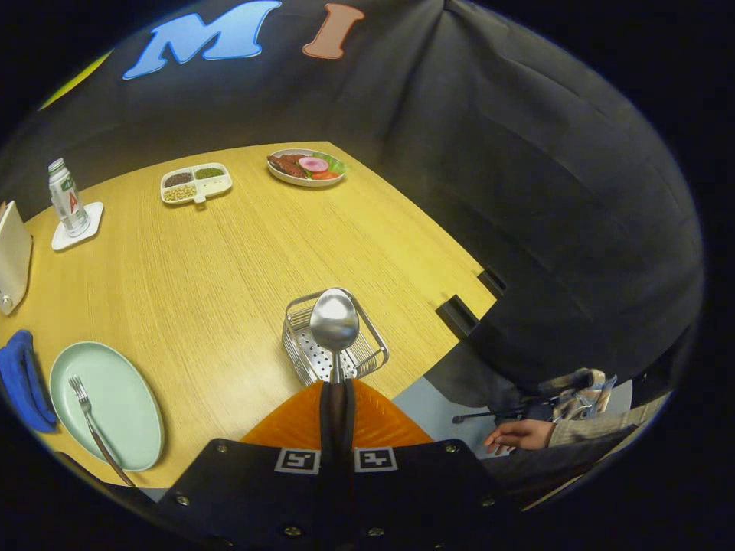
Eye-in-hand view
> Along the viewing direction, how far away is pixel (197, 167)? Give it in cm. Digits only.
48.9
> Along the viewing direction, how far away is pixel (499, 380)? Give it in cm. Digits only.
139.1
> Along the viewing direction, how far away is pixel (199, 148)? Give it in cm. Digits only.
56.3
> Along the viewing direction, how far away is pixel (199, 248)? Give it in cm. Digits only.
34.8
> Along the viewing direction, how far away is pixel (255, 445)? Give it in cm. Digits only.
5.9
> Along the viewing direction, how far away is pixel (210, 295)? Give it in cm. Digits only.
30.1
